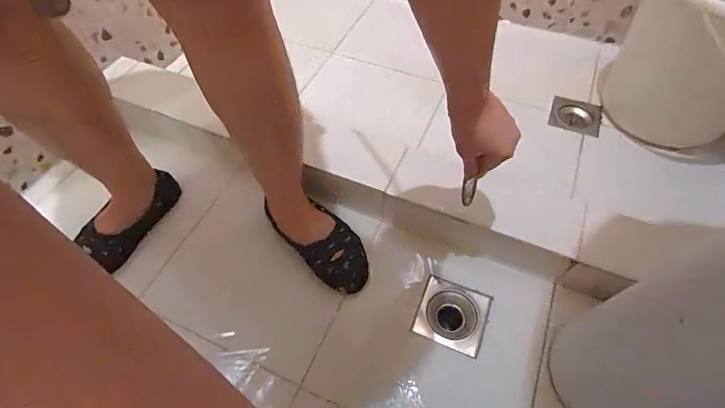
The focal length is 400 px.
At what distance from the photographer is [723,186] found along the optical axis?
0.747m

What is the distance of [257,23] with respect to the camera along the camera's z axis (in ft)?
1.435

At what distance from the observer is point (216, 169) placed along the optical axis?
77.5 centimetres

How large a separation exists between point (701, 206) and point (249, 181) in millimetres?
835

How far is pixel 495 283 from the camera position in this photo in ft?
2.118

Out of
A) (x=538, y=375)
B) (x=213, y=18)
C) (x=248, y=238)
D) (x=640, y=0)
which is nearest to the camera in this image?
(x=213, y=18)

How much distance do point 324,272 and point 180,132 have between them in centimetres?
40.0

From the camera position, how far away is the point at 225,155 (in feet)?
2.557

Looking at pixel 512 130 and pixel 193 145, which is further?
pixel 193 145

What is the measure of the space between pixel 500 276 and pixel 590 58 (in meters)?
0.607

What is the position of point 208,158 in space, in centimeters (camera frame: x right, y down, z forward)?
(-29.8, -8.8, 77.3)

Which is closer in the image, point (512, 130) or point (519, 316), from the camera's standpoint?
point (512, 130)

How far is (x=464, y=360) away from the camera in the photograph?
0.578 meters

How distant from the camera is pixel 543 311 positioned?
2.044ft

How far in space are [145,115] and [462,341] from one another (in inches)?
26.54

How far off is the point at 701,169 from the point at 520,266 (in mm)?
484

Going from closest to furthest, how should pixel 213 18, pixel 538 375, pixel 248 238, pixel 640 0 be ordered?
pixel 213 18 → pixel 538 375 → pixel 248 238 → pixel 640 0

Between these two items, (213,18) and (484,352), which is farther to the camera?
(484,352)

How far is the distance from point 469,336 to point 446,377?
0.238ft

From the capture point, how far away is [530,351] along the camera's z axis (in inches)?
23.13

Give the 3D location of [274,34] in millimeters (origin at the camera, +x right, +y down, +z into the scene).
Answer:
(-98, -189, 447)

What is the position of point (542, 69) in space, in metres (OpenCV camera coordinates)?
(0.407, -0.304, 0.909)

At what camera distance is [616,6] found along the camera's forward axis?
0.878 meters
